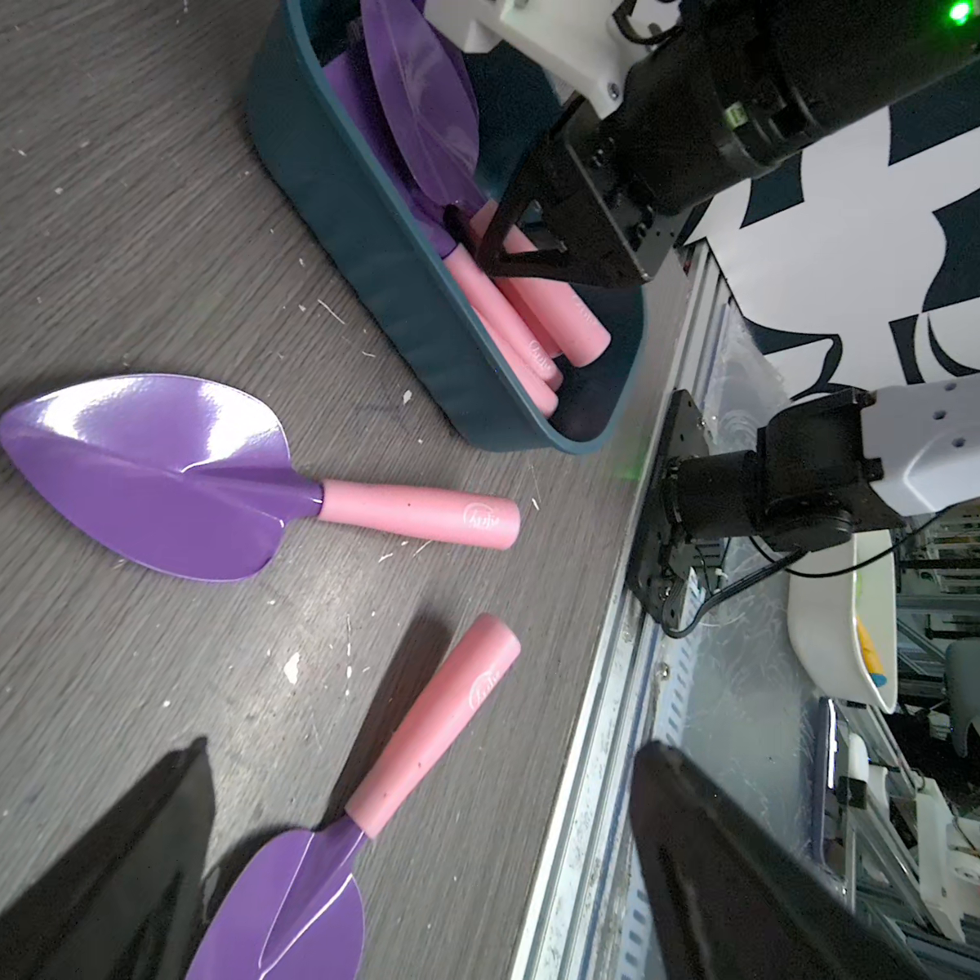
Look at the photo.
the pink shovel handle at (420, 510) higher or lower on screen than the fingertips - Higher.
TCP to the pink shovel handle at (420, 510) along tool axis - 149 mm.
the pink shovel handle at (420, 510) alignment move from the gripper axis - Right by 5 mm, down by 36 mm.
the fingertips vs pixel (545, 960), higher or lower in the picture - Higher.
